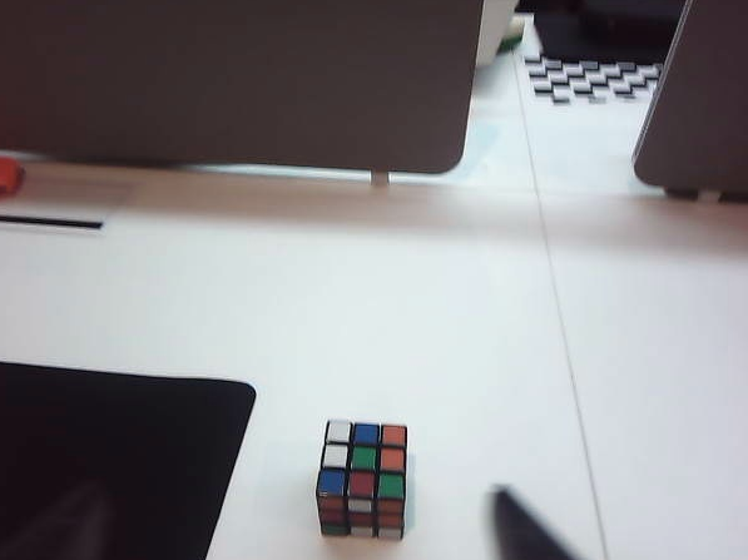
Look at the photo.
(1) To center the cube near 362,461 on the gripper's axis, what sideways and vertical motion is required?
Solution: right by 0.010 meters; down by 0.219 meters
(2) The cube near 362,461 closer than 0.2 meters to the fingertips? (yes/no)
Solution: no
